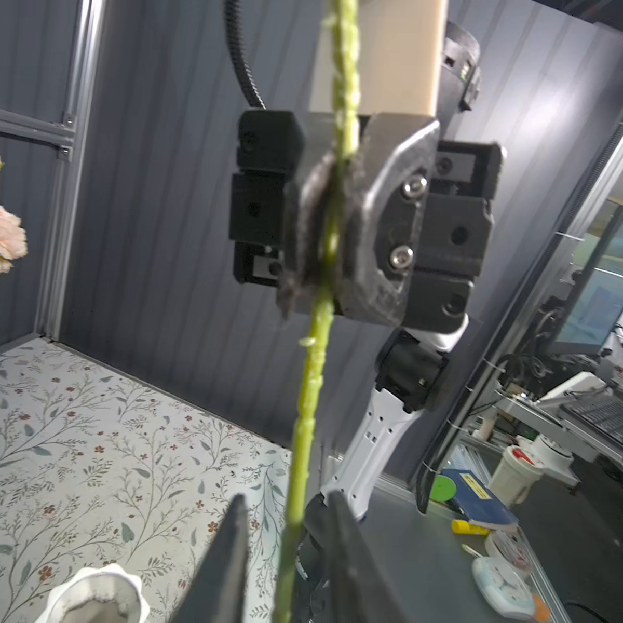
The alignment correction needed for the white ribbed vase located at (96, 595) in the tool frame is 6 inches to the left and 8 inches down.
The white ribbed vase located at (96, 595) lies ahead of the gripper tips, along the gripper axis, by 4 inches.
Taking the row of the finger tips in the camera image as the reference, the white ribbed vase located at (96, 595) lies below it.
